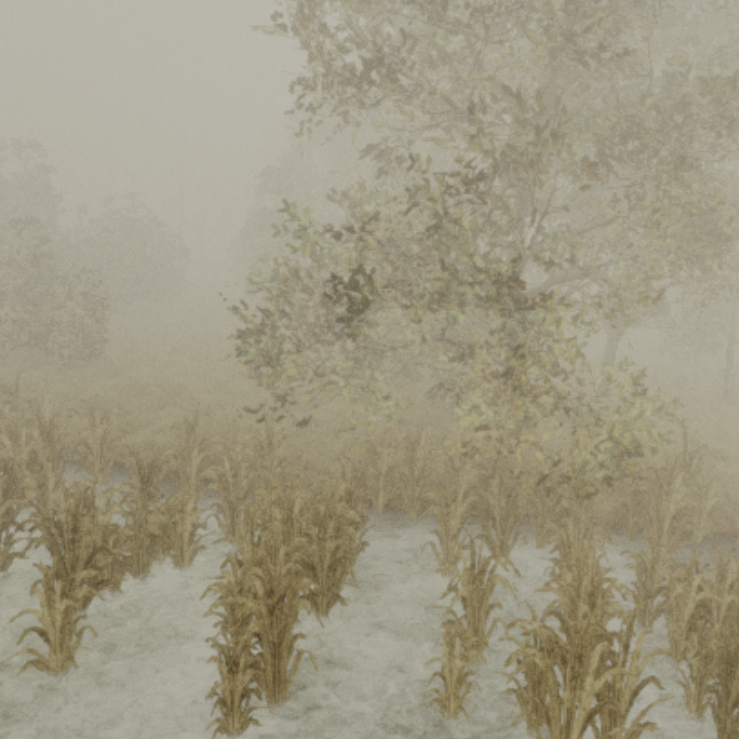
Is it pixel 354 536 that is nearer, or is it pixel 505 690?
pixel 505 690

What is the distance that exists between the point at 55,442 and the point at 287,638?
6302 millimetres

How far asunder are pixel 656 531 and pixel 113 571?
800 cm

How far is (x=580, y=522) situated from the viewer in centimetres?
808

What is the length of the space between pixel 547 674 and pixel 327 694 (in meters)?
2.90

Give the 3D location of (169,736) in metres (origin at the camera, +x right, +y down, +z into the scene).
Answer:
(-2.01, 3.79, 6.87)

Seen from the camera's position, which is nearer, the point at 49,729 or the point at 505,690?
the point at 505,690

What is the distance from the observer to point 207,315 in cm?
2835

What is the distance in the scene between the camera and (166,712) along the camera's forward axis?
7.17 meters

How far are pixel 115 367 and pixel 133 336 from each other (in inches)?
239

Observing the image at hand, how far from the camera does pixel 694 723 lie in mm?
6490

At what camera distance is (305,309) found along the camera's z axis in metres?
11.3

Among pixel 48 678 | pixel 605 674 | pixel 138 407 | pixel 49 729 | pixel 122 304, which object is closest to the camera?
pixel 605 674

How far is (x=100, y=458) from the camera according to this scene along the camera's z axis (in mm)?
11969

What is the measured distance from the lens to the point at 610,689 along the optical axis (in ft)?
18.9

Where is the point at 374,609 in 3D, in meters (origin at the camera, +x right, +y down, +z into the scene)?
(0.15, 3.34, 8.68)

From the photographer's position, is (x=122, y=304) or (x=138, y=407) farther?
(x=122, y=304)

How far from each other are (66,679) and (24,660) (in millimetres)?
839

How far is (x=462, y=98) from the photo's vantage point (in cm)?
852

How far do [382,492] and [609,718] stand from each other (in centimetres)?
555

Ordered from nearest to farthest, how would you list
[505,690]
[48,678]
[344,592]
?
[505,690] → [48,678] → [344,592]

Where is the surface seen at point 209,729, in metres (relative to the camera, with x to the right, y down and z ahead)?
(-1.62, 3.78, 6.92)

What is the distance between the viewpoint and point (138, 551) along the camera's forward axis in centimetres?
884
